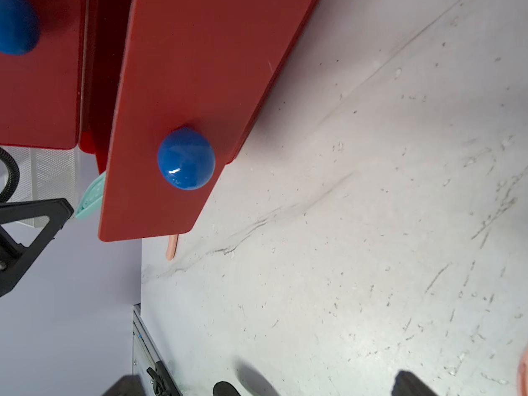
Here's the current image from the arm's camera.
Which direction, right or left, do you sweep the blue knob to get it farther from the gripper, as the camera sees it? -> left
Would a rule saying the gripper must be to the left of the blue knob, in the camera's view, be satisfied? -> no
